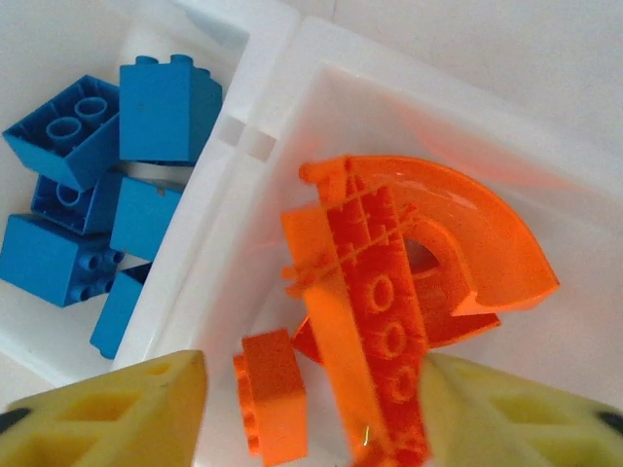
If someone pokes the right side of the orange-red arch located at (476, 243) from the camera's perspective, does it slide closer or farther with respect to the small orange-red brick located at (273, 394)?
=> closer
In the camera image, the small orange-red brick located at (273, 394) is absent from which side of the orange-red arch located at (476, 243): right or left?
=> right
